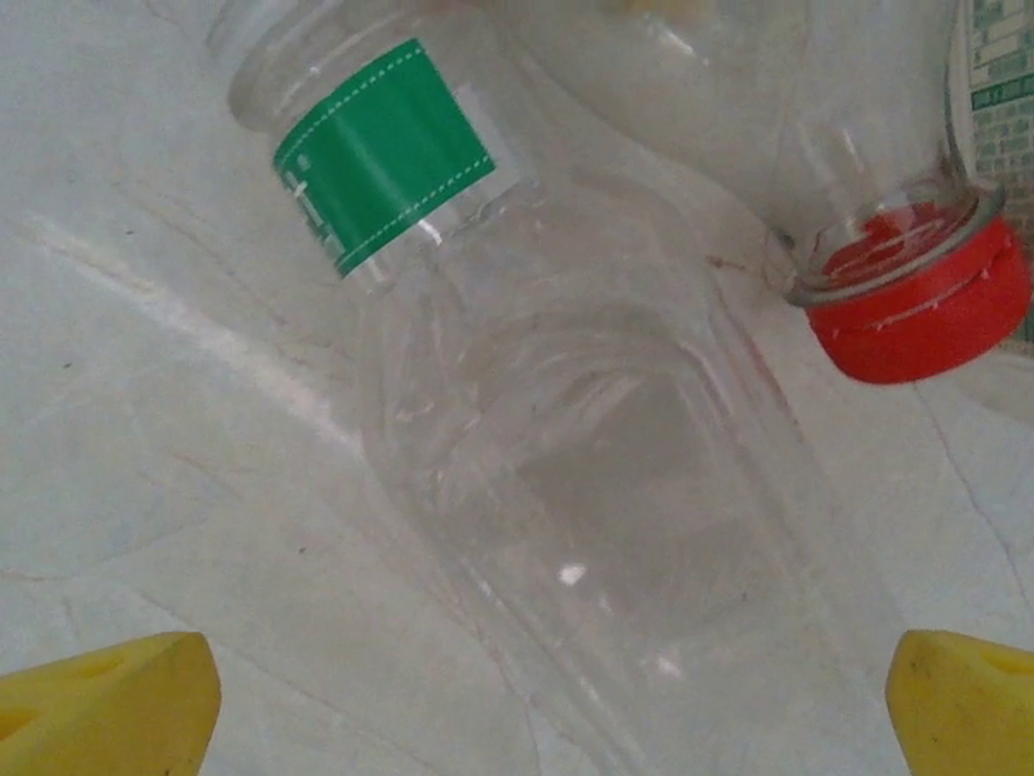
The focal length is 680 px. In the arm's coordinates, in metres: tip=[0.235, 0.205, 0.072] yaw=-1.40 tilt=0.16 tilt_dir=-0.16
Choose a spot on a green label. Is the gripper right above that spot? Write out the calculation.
Green label: at (387, 146)
Where the gripper would land: (536, 490)
Gap right in the picture ~ -0.019 m
Gap up in the picture ~ 0.068 m
Picture right, in the arm's axes = (cos(yaw), sin(yaw)) = (cos(-1.40), sin(-1.40)) = (0.170, -0.985)
Picture up, in the arm's axes = (-sin(yaw), cos(yaw)) = (0.985, 0.170)
Move = gap right * picture right + gap up * picture up = -0.019 * (0.170, -0.985) + 0.068 * (0.985, 0.170) = (0.064, 0.030) m
Target = tip + move = (0.235, 0.205) + (0.064, 0.030) = (0.299, 0.235) m
Length of the move = sqrt(0.064**2 + 0.030**2) = 0.071 m
Lined up (within 0.02 m)? 0.071 >= 0.02, so no
